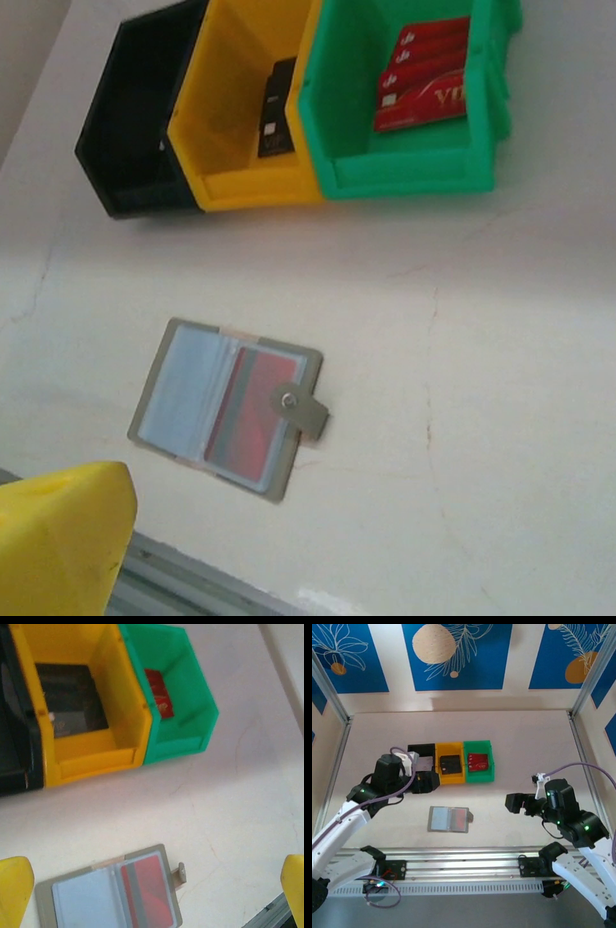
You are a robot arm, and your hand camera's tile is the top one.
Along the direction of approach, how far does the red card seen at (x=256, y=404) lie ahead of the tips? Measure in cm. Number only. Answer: 21.7
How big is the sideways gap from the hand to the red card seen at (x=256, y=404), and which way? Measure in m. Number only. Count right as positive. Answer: -0.087
